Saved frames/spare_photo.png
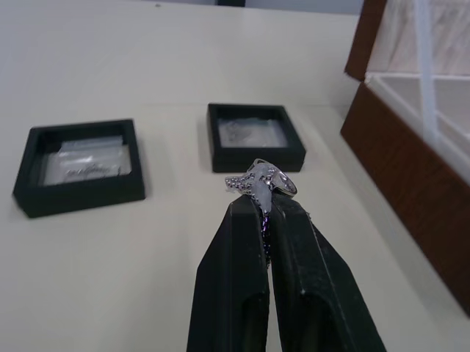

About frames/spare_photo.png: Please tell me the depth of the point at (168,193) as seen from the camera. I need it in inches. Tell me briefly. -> 7.9 inches or so.
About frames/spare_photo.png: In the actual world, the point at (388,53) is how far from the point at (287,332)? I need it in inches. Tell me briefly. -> They're about 10.5 inches apart.
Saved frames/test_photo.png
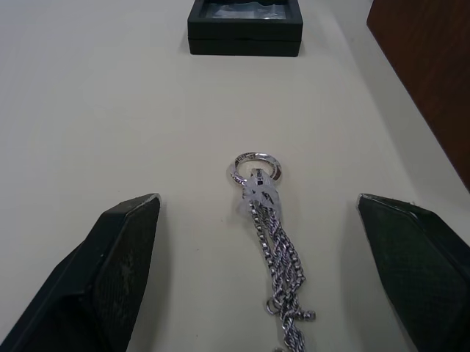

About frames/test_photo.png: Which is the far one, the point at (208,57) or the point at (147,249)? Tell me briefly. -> The point at (208,57) is more distant.
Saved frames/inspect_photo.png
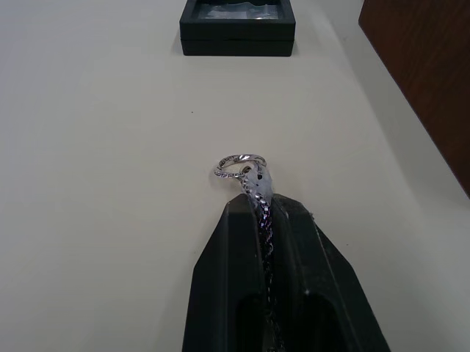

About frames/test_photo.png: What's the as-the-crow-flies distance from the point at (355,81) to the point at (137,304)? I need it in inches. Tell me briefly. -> roughly 6.1 inches
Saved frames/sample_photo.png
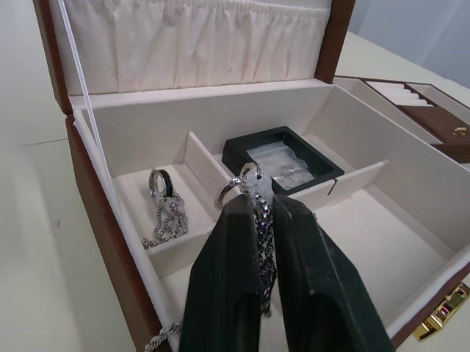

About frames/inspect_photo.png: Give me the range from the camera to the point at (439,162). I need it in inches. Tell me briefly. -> Roughly 4.9 inches.
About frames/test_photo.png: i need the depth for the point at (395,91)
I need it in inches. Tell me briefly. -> Approximately 6.1 inches.
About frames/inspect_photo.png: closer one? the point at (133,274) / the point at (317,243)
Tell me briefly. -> Going with the point at (317,243).
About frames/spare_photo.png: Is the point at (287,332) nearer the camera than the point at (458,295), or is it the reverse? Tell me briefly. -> It looks like the point at (287,332) is nearer.
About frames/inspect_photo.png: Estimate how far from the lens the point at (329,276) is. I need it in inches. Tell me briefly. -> It's roughly 2.4 inches from the lens.
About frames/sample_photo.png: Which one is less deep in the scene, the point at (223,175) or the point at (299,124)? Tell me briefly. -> I'd say the point at (223,175).
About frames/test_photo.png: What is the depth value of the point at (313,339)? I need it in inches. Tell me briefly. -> It's about 3.2 inches away.
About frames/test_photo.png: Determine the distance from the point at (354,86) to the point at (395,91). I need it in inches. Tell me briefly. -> The distance is about 0.9 inches.
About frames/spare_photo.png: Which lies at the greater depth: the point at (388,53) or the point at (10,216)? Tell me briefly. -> The point at (388,53), I'd say.
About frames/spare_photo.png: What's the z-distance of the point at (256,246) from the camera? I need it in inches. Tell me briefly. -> 2.6 inches or so.
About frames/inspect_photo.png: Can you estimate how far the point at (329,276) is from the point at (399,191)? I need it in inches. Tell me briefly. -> About 2.8 inches.
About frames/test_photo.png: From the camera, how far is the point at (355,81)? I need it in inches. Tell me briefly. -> It's 6.5 inches away.
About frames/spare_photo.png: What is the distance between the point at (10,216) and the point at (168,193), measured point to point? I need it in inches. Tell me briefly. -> About 3.8 inches.
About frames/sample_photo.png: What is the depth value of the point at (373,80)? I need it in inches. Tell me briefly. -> I'd say 15.7 inches.
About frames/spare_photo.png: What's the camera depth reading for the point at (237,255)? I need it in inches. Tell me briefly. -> Estimated at 2.6 inches.
